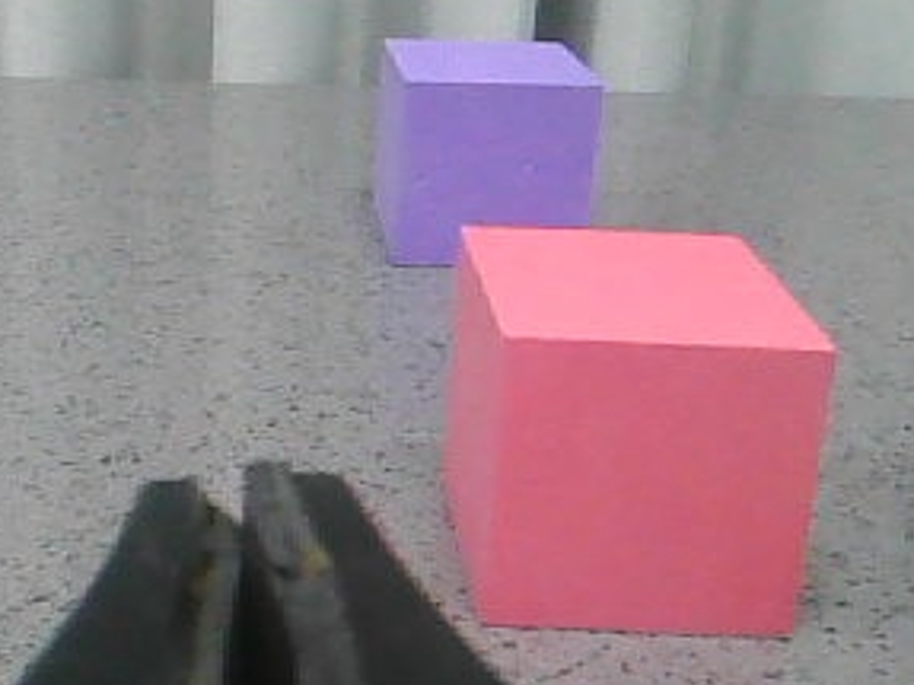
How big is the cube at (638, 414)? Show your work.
Real size: about 8.2 cm
Opposite edges: (628, 630), (648, 232)
Size in pixels = sqrt((648 - 628)^2 + (630 - 232)^2) = 399 px
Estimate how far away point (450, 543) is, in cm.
33.0
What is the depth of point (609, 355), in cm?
28.2
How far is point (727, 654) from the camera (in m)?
0.294
